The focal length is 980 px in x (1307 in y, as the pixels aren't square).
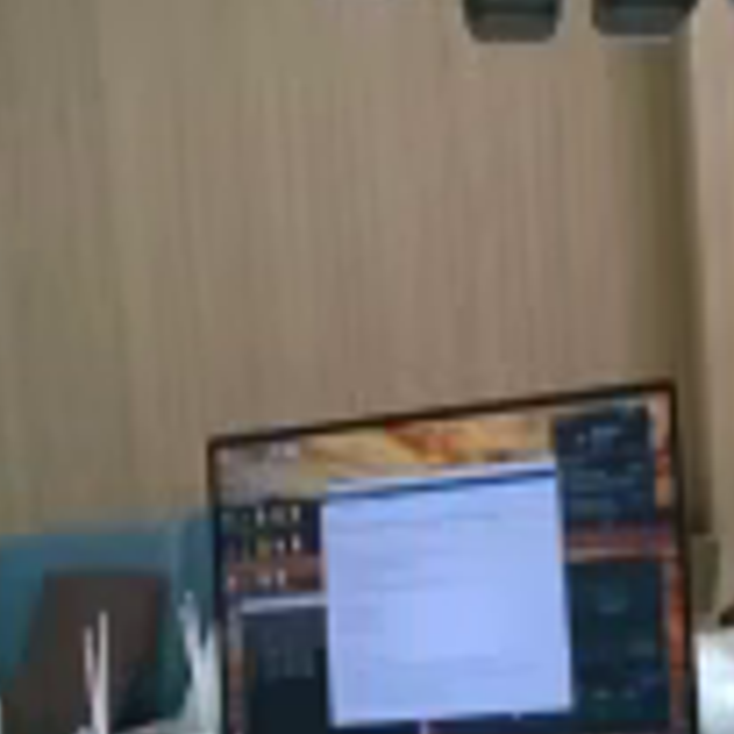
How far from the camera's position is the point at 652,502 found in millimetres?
1019

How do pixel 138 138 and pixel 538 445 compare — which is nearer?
pixel 538 445

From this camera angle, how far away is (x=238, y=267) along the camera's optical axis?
8.722ft

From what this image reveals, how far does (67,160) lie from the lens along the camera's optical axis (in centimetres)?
271.5

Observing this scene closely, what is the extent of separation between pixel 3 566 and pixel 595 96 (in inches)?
70.43

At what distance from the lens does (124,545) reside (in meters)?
2.501

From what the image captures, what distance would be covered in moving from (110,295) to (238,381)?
388mm

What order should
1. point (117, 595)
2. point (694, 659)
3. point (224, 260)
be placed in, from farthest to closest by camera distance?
point (224, 260) > point (117, 595) > point (694, 659)

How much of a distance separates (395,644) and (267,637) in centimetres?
14.9

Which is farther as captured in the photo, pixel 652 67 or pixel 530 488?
pixel 652 67

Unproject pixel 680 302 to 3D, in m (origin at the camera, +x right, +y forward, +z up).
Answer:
(0.832, 2.534, 0.128)

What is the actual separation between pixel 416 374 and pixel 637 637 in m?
1.617

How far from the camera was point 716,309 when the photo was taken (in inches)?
94.86

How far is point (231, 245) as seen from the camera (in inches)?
104.70

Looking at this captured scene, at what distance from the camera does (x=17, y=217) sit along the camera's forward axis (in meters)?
2.737

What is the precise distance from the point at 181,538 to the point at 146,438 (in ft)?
1.239

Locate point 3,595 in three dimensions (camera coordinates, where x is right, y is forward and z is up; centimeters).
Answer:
(-93.1, 258.4, -44.6)

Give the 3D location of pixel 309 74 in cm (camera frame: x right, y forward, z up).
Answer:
(-14.5, 262.6, 57.9)

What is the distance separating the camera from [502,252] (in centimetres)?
257.8

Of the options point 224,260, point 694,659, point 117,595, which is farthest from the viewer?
point 224,260

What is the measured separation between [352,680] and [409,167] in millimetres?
1655

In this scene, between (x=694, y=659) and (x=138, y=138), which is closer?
(x=694, y=659)

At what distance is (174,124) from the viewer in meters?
2.674
